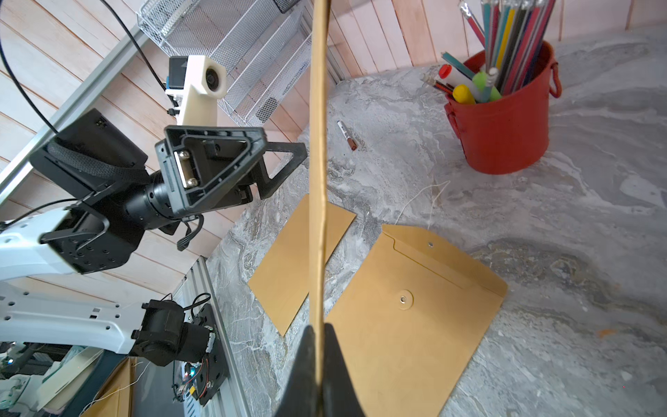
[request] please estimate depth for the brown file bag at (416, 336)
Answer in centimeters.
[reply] approximately 27.8 cm
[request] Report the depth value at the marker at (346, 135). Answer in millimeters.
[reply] approximately 585 mm
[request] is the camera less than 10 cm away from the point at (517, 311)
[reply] no
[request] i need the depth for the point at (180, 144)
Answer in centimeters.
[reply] approximately 18.8 cm
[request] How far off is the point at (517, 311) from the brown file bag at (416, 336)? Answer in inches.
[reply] approximately 4.2 in
